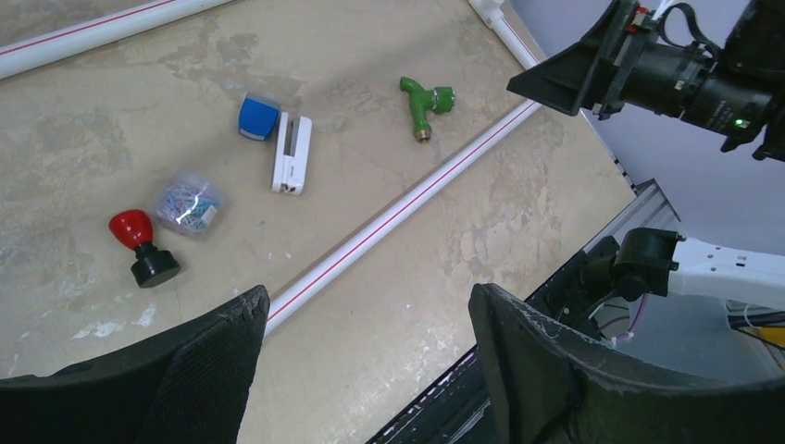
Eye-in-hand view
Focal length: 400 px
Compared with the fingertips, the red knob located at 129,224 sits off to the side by twenty-six centimetres to the left.
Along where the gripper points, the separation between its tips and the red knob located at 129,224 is eighteen centimetres.
